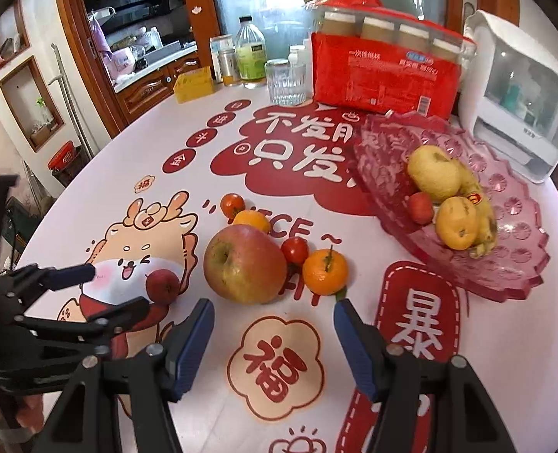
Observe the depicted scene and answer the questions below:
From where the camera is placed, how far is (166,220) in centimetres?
27.0

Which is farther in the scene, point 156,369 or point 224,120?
point 224,120

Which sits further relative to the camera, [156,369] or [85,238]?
[85,238]

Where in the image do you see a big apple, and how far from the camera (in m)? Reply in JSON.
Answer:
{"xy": [244, 269], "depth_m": 0.162}

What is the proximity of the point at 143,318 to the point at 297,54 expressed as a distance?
0.548 meters

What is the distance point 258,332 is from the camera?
7.24 inches

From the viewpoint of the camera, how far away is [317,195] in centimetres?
27.2

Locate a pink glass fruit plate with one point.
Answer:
(504, 223)

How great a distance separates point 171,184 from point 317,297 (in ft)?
0.822

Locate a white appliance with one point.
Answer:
(519,111)

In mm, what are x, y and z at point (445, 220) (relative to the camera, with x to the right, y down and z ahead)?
(165, -9, 191)

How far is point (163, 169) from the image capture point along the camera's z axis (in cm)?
33.7

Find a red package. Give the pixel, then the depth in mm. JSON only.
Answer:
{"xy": [384, 76], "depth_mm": 322}

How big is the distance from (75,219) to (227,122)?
33.3 cm

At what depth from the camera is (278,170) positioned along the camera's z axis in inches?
11.98

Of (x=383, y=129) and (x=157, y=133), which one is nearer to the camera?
(x=383, y=129)

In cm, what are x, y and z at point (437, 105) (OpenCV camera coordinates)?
(29.6, -23.1, 32.5)

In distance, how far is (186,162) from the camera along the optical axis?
339 mm

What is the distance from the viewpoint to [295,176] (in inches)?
11.57

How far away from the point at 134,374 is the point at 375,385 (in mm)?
82

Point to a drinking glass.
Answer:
(285, 82)

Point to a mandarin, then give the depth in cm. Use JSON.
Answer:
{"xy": [324, 271], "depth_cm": 17.9}

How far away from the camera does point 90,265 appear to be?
17.1cm
